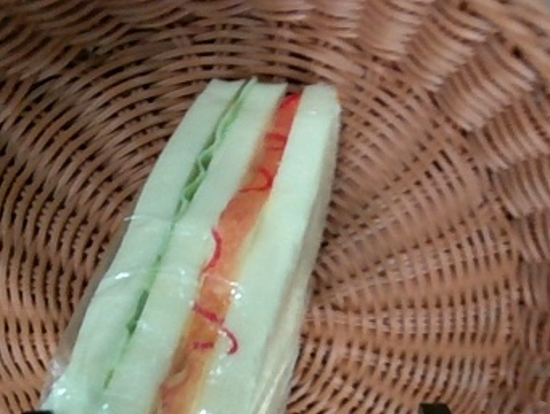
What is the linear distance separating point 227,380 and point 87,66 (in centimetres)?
12.7

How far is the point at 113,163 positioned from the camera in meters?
0.231

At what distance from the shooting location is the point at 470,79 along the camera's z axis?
0.650 feet

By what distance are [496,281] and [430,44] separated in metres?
0.093

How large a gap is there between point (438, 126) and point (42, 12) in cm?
13.7

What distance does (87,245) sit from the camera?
23.9cm

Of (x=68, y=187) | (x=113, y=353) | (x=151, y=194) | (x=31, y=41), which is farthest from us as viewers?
(x=68, y=187)

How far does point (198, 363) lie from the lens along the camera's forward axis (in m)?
0.154

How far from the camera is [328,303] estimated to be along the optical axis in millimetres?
234

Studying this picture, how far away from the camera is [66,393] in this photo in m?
0.151

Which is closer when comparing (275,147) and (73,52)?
(275,147)

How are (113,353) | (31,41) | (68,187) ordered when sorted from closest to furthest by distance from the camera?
1. (113,353)
2. (31,41)
3. (68,187)

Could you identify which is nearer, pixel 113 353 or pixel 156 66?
pixel 113 353

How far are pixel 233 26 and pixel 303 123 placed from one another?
47mm

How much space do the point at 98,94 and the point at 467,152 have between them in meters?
0.134

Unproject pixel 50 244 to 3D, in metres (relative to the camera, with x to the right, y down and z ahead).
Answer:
(-0.082, 0.014, 0.238)

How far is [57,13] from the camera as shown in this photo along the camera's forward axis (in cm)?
20.2

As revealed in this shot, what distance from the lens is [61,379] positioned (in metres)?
0.155

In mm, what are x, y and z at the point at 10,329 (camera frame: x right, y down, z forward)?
(-101, 47, 249)

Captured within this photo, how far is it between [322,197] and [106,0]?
0.094 meters

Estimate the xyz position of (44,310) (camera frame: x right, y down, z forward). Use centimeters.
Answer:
(-8.7, 3.9, 24.5)

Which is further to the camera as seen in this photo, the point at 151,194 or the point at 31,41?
the point at 31,41

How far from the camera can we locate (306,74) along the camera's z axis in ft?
0.714
